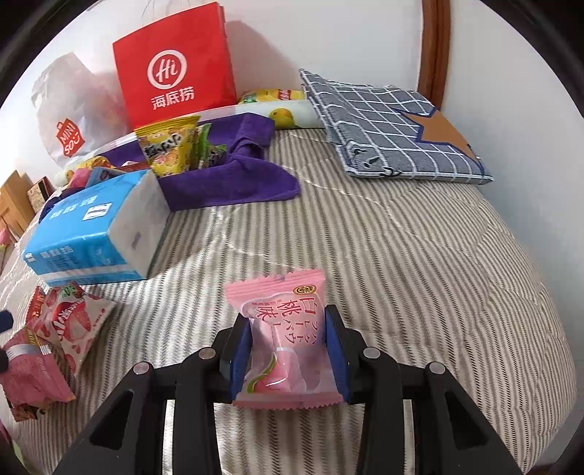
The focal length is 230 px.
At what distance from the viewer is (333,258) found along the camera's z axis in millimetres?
160

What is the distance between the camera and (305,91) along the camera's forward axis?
391 mm

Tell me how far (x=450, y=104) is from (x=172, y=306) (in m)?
0.637

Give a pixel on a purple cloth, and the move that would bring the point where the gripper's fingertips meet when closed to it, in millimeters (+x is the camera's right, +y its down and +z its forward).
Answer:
(234, 183), offset (-50, -100, 63)

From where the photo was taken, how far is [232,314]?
132mm

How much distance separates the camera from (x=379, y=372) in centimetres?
6.7

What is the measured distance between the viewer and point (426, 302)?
13.1 cm

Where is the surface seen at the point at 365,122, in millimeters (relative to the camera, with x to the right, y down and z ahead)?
(108, -184, 265)

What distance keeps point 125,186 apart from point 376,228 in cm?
21.0

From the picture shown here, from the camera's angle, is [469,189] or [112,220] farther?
[469,189]

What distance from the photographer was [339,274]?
5.93 inches

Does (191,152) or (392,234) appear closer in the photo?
(392,234)

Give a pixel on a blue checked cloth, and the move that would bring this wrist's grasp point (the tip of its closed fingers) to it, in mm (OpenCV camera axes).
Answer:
(387, 128), offset (142, -218, 137)

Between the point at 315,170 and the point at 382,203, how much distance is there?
0.090m

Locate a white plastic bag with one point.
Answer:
(69, 106)

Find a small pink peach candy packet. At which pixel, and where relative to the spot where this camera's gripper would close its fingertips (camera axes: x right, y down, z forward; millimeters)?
[281, 336], offset (-4, 1, -31)

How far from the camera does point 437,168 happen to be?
0.218 m

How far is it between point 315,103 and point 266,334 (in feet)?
1.223

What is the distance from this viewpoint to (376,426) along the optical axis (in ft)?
0.143

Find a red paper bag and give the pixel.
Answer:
(175, 73)

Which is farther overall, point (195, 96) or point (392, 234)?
point (195, 96)

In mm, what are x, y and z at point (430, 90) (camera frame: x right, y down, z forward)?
(353, -406, 364)

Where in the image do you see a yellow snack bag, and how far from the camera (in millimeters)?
[168, 148], 181 millimeters
